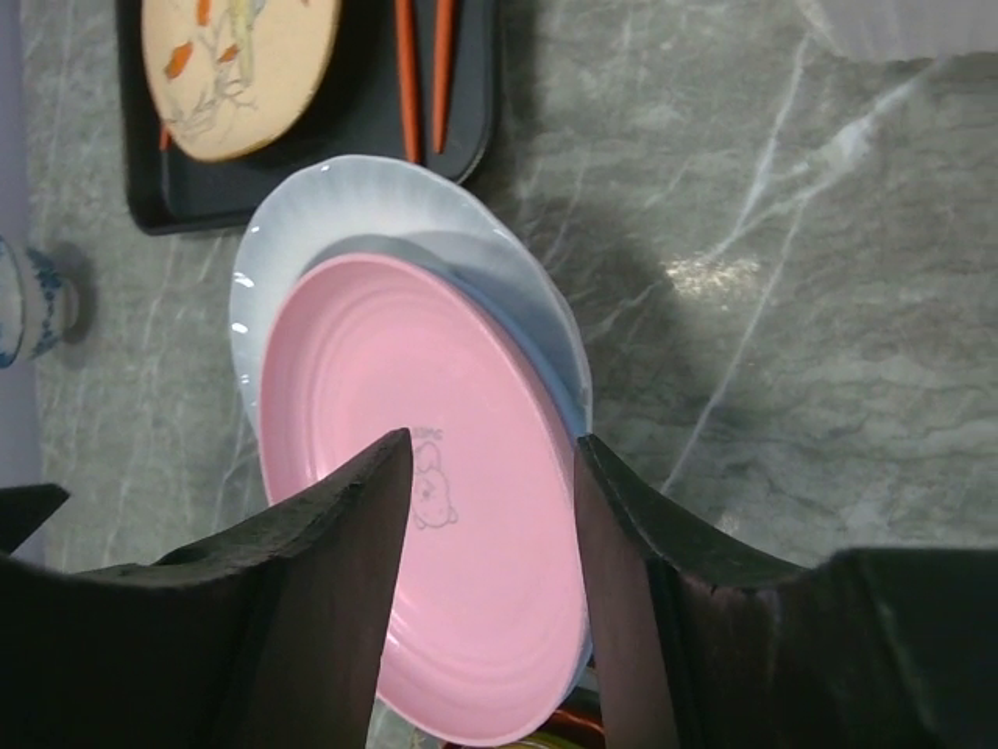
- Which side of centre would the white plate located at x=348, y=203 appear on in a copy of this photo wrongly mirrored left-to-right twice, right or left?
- Left
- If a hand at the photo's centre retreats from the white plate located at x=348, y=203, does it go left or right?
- Right
